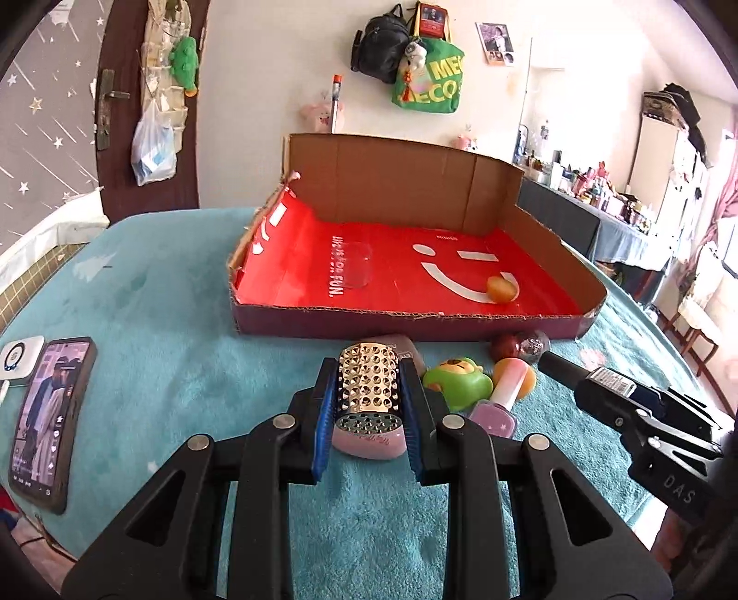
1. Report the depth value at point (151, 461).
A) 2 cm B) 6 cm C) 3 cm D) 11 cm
D
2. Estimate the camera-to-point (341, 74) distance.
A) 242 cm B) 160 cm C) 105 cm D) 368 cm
C
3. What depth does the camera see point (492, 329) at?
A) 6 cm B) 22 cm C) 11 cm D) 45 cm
B
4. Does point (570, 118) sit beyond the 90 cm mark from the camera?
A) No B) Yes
B
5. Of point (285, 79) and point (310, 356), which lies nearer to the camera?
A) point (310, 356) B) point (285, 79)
A
